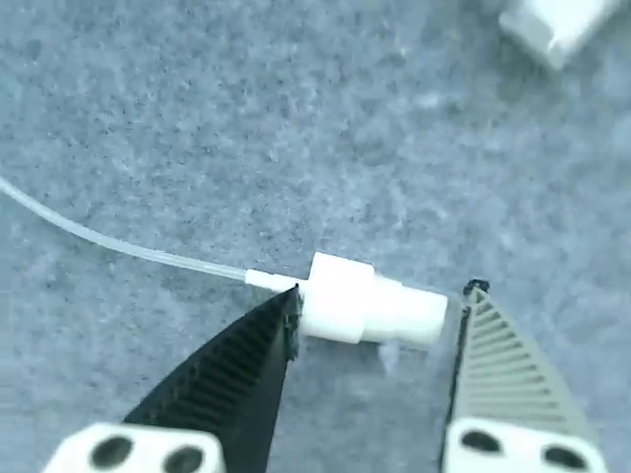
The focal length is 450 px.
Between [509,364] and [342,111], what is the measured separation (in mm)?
72

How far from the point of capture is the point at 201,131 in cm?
12.7

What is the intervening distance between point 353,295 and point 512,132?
58 millimetres

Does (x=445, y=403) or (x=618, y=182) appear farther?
(x=445, y=403)

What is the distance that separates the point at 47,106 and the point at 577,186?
148 millimetres

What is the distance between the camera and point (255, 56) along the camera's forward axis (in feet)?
0.387

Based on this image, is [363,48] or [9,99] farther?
[9,99]

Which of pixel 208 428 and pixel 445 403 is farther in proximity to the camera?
pixel 445 403

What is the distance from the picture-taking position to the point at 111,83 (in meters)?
0.127

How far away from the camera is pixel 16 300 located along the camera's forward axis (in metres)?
0.156

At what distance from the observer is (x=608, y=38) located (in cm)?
10.3

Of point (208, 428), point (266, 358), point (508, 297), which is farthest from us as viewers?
point (508, 297)

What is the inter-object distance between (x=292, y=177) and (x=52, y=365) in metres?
0.113

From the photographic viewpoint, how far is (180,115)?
12.6 cm

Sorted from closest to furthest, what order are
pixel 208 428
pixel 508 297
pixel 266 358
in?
pixel 208 428
pixel 266 358
pixel 508 297

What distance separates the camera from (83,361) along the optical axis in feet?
0.519

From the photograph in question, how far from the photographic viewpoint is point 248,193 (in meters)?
0.130

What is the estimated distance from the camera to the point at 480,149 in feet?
0.378

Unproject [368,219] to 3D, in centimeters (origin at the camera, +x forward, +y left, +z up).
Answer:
(12.6, -1.5, 0.5)

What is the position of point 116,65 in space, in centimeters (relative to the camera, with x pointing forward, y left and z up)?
(12.5, 5.5, 4.7)

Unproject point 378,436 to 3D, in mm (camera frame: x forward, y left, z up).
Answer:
(146, -20, -64)

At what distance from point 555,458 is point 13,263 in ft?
0.532

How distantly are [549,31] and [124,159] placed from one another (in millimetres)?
114
